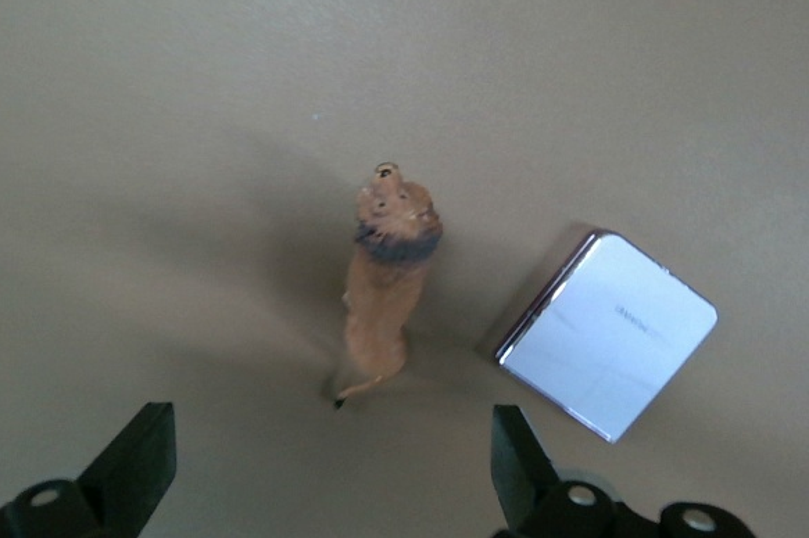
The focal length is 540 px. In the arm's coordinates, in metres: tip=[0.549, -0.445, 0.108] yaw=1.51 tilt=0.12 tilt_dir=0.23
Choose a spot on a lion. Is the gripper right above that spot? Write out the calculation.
Lion: pixel (386, 291)
Spot straight below the gripper: (341, 286)
Offset right in the image ~ 0.021 m
Offset up in the image ~ 0.012 m
Image right, in the arm's axes = (cos(yaw), sin(yaw)) = (cos(1.51), sin(1.51)) = (0.061, 0.998)
Image up, in the arm's axes = (-sin(yaw), cos(yaw)) = (-0.998, 0.061)
Move = offset right * image right + offset up * image up = 0.021 * (0.061, 0.998) + 0.012 * (-0.998, 0.061) = (-0.011, 0.022) m
Target = tip + move = (0.549, -0.445) + (-0.011, 0.022) = (0.538, -0.423) m
Length of the move = sqrt((-0.011)**2 + 0.022**2) = 0.025 m
Lined up (within 0.02 m)? 0.025 >= 0.02, so no
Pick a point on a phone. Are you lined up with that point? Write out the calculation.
Phone: pixel (608, 333)
Spot straight below the gripper: (341, 286)
Offset right in the image ~ 0.139 m
Offset up in the image ~ -0.027 m
Image right, in the arm's axes = (cos(yaw), sin(yaw)) = (cos(1.51), sin(1.51)) = (0.061, 0.998)
Image up, in the arm's axes = (-sin(yaw), cos(yaw)) = (-0.998, 0.061)
Move = offset right * image right + offset up * image up = 0.139 * (0.061, 0.998) + (-0.027) * (-0.998, 0.061) = (0.035, 0.137) m
Target = tip + move = (0.549, -0.445) + (0.035, 0.137) = (0.584, -0.308) m
Length of the move = sqrt(0.035**2 + 0.137**2) = 0.141 m
Lined up (within 0.02 m)? 0.141 >= 0.02, so no
